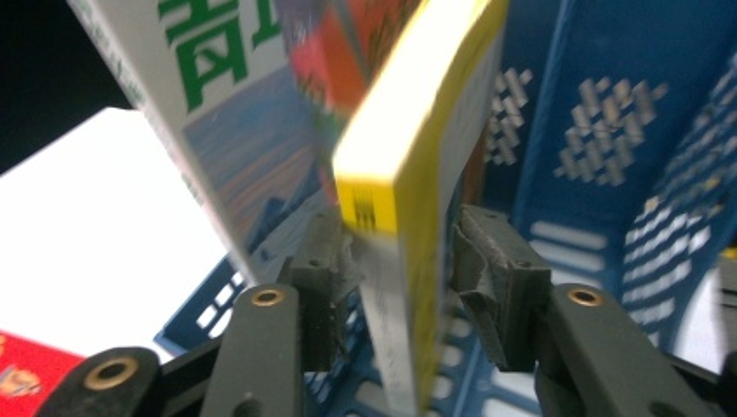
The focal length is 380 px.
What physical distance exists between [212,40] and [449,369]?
0.806ft

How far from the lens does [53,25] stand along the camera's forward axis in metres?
1.099

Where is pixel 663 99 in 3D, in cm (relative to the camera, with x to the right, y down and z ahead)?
(19.0, -7.0, 24.1)

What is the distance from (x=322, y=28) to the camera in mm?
117

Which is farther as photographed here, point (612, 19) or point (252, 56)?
point (612, 19)

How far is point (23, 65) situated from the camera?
105.9 centimetres

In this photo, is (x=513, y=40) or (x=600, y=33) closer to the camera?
(x=600, y=33)

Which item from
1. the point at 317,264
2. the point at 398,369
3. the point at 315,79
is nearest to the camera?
the point at 317,264

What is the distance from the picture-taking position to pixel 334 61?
126 millimetres

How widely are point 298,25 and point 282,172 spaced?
0.126m

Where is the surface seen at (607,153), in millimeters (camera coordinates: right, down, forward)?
(180, -41, 283)

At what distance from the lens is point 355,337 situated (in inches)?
10.50

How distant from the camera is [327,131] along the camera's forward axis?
0.472ft

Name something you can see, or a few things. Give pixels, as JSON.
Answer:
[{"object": "tilted yellow book", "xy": [409, 157]}]

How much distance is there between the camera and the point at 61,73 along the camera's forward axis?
3.744ft

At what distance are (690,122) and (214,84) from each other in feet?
0.899

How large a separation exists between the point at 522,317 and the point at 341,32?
0.102m

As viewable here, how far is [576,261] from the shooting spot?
0.312 m
